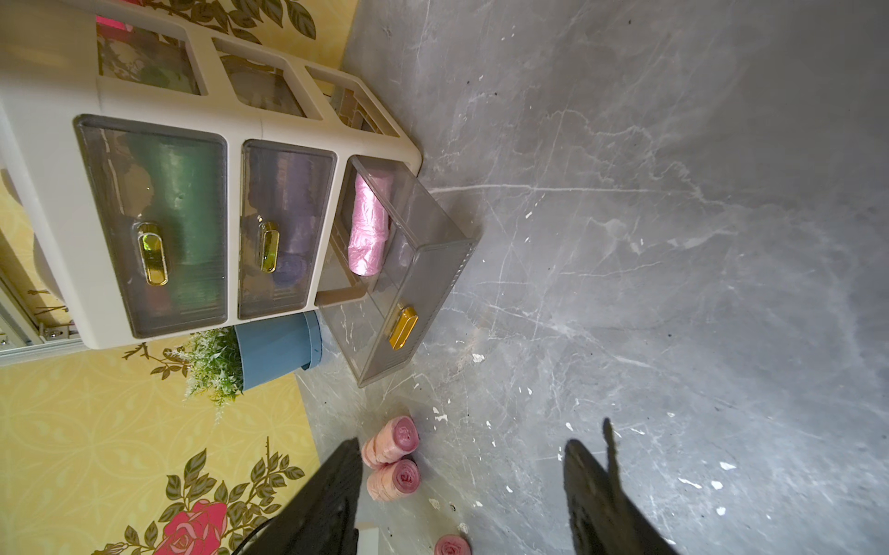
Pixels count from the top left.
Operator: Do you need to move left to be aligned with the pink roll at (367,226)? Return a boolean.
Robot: true
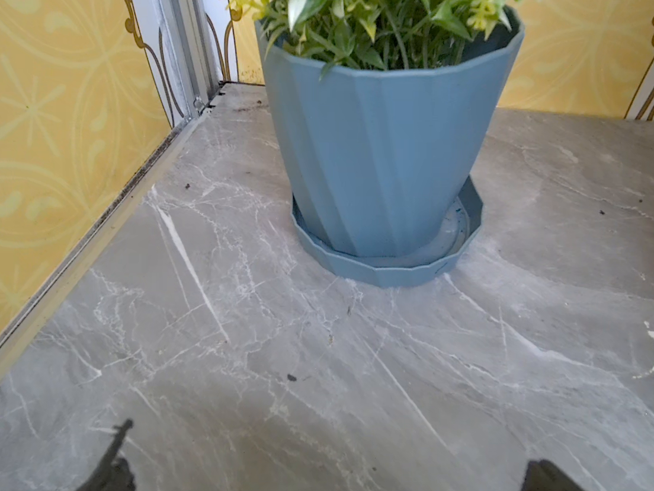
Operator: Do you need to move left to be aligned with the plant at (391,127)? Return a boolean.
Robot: false
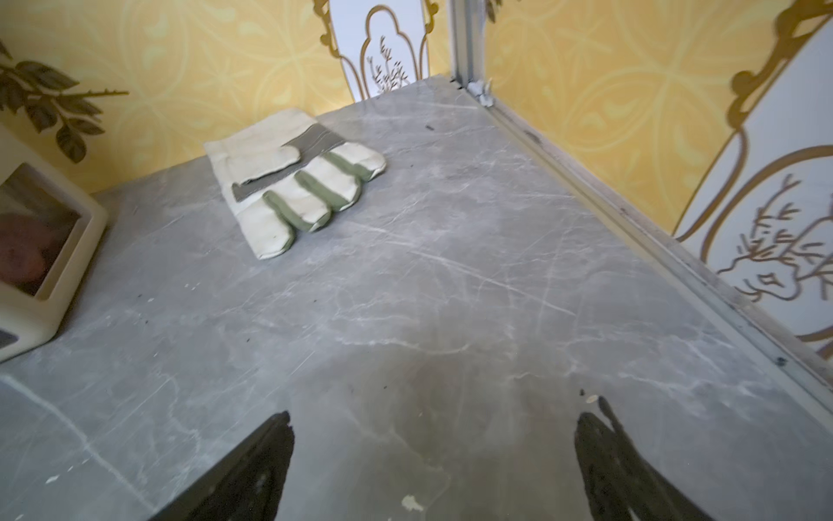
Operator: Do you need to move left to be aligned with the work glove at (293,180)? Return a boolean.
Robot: true
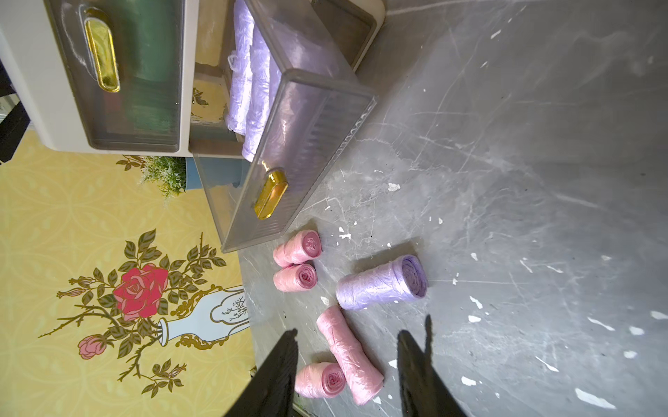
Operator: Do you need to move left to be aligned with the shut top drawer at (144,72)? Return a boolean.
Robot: true
